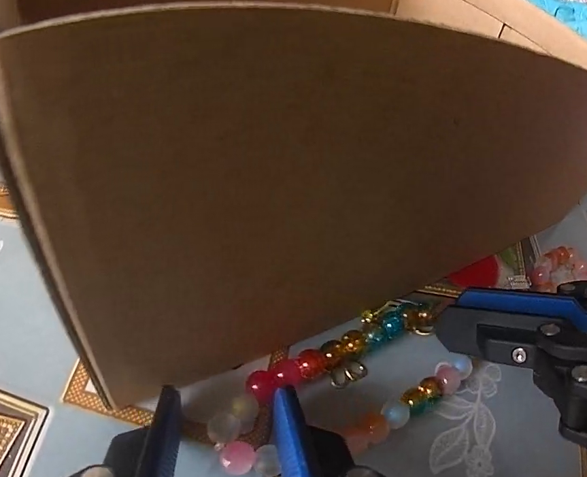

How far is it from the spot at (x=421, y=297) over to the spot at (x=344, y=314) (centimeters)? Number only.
4.6
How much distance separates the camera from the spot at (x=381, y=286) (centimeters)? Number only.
14.3
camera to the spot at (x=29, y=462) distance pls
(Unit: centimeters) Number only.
9.4
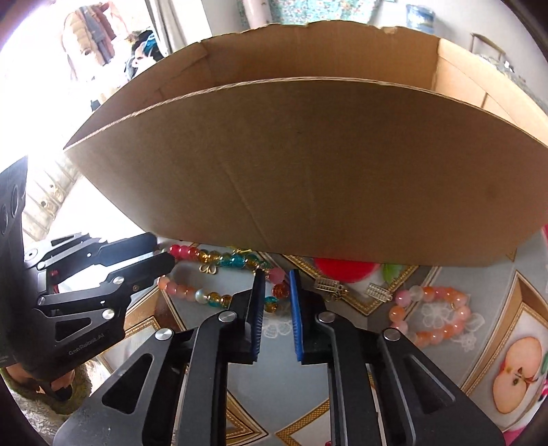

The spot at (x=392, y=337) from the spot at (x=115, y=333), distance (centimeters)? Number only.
16.5
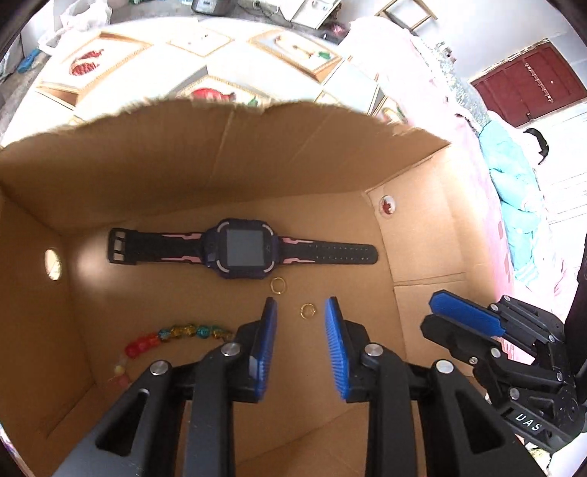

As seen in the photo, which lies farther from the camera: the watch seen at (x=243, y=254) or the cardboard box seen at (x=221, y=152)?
watch
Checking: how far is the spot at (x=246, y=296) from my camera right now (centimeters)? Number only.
16.8
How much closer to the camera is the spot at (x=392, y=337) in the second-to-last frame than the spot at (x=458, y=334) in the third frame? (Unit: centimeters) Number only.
3.9
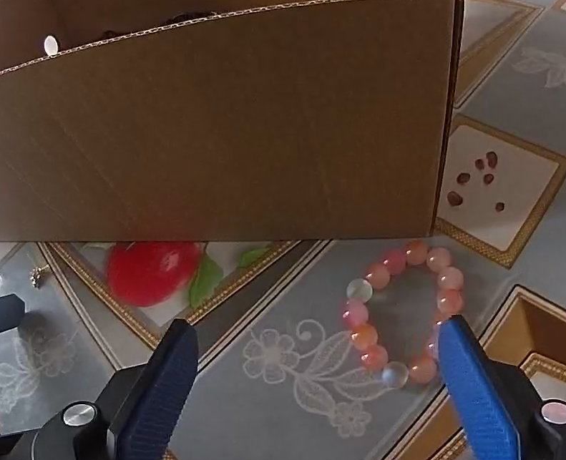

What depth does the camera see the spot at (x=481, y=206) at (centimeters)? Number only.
17.8
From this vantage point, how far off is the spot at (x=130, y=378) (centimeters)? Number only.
8.9
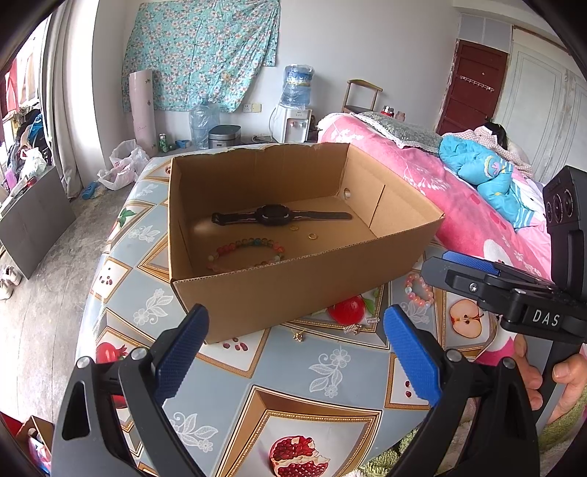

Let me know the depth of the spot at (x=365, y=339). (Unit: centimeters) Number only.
23.5
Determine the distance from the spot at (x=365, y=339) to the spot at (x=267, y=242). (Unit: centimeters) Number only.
18.1
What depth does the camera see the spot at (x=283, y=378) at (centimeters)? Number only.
19.5
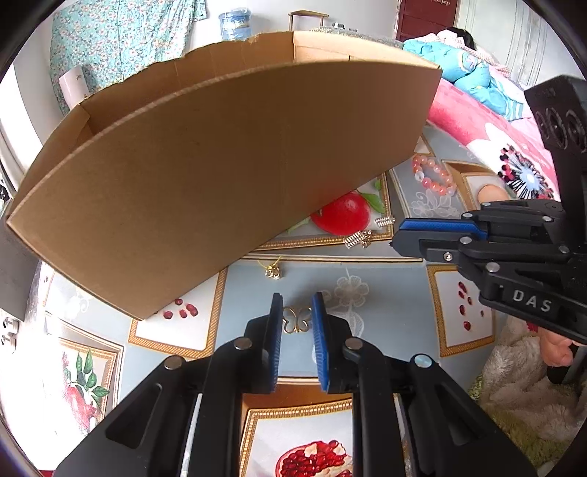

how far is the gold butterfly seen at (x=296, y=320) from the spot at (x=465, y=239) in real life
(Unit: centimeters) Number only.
10.6
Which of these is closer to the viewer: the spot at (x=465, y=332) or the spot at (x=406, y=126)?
spot at (x=465, y=332)
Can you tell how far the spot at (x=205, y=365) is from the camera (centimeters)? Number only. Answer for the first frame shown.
11.9
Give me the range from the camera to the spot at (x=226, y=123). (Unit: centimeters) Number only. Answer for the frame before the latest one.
179.0
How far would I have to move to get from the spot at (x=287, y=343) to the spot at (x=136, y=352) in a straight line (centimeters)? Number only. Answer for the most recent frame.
10.3
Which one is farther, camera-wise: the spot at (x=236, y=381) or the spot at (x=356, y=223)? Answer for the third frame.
spot at (x=356, y=223)
